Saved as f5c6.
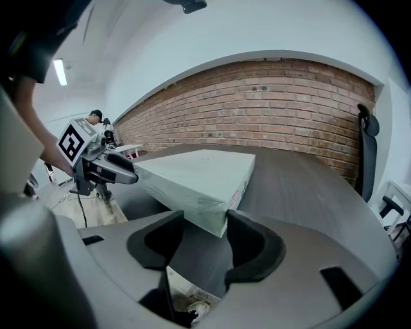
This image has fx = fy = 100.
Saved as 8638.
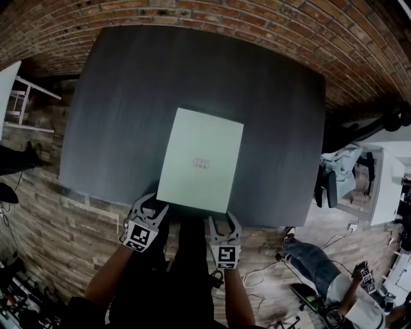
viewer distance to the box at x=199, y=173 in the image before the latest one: 14.3 cm
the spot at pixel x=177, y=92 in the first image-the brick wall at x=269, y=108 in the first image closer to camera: The brick wall at x=269, y=108 in the first image
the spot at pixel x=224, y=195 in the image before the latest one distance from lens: 10.3 cm
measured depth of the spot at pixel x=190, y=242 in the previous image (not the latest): 13.4 cm
